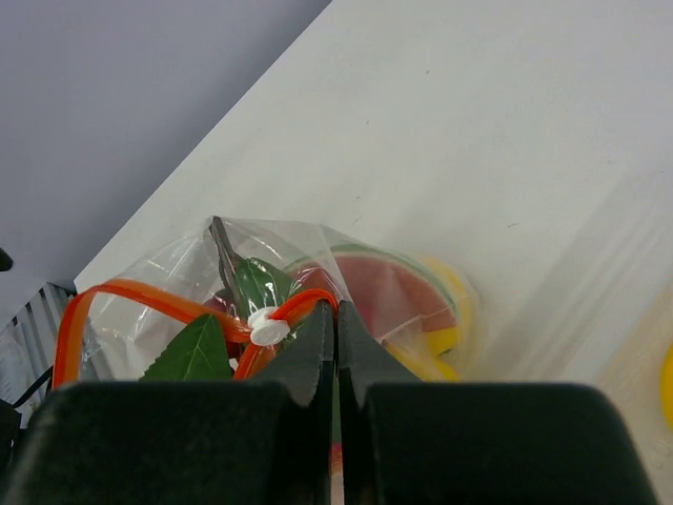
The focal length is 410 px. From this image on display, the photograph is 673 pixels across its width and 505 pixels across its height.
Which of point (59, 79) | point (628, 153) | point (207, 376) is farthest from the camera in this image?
point (59, 79)

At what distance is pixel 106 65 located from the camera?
54.1 cm

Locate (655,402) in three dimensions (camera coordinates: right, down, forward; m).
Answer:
(0.202, 0.093, 0.261)

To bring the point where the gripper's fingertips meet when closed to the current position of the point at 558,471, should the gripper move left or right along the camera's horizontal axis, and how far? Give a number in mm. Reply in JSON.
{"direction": "right", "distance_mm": 18}

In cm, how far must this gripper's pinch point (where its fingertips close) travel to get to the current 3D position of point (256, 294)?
4.4

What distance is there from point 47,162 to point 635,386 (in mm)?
695

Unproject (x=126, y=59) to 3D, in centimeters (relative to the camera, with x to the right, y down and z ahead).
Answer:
(-29.0, -26.7, 55.2)

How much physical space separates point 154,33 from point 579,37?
1.720ft

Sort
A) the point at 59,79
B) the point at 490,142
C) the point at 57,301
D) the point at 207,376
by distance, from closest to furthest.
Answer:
the point at 207,376, the point at 490,142, the point at 59,79, the point at 57,301

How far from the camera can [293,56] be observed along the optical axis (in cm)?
62.2

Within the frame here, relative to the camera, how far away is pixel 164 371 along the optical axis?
0.533ft

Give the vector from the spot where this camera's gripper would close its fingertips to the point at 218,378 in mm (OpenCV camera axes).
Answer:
(-48, 30, 18)

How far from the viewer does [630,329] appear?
286mm

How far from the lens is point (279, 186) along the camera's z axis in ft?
1.661

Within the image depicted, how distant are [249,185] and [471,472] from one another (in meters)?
0.527

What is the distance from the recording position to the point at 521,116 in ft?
1.319

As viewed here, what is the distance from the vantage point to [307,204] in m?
0.472

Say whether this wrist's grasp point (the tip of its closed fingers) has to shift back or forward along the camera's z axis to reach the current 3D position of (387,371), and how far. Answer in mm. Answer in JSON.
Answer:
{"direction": "back", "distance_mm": 66}

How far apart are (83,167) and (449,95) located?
0.510 m

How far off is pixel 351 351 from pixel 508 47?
0.469 meters

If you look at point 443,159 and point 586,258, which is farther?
point 443,159

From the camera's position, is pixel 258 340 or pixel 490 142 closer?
pixel 258 340

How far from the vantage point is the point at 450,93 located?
454 millimetres

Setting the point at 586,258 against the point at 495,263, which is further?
the point at 495,263

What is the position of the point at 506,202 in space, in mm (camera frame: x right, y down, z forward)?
(149, -49, 369)

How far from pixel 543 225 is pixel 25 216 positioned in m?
0.654

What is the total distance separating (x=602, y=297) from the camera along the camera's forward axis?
30.2cm
